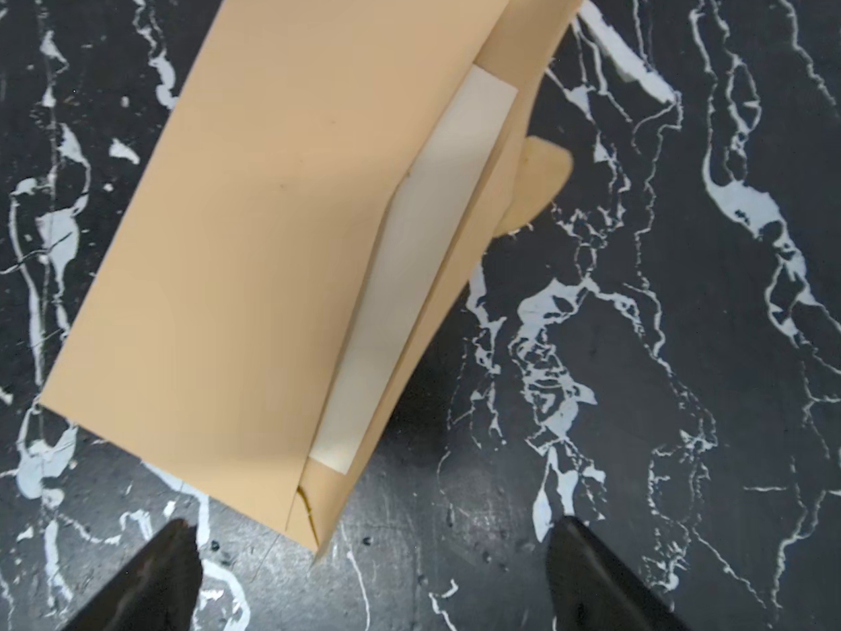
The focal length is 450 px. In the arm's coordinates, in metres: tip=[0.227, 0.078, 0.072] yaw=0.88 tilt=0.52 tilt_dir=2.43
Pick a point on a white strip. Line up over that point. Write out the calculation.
White strip: at (421, 265)
Where the gripper would land: (376, 452)
Offset right in the image ≈ 0.016 m
Offset up in the image ≈ 0.060 m
Image right, in the arm's axes = (cos(yaw), sin(yaw)) = (cos(0.88), sin(0.88)) = (0.637, 0.771)
Image up, in the arm's axes = (-sin(yaw), cos(yaw)) = (-0.771, 0.637)
Move = offset right · image right + offset up · image up = 0.016 · (0.637, 0.771) + 0.060 · (-0.771, 0.637) = (-0.036, 0.051) m
New position = tip + move = (0.227, 0.078) + (-0.036, 0.051) = (0.191, 0.129) m
Length of the move = √((-0.036)² + 0.051²) = 0.062 m
Lined up already (within 0.02 m)? 0.062 ≥ 0.02, so no
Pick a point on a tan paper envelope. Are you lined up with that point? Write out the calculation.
Tan paper envelope: at (272, 188)
Where the gripper would land: (376, 452)
Offset right in the image ≈ -0.037 m
Offset up in the image ≈ 0.085 m
Image right, in the arm's axes = (cos(yaw), sin(yaw)) = (cos(0.88), sin(0.88)) = (0.637, 0.771)
Image up, in the arm's axes = (-sin(yaw), cos(yaw)) = (-0.771, 0.637)
Move = offset right · image right + offset up · image up = -0.037 · (0.637, 0.771) + 0.085 · (-0.771, 0.637) = (-0.089, 0.026) m
New position = tip + move = (0.227, 0.078) + (-0.089, 0.026) = (0.138, 0.104) m
Length of the move = √((-0.089)² + 0.026²) = 0.093 m
Lined up (within 0.02 m)? 0.093 ≥ 0.02, so no
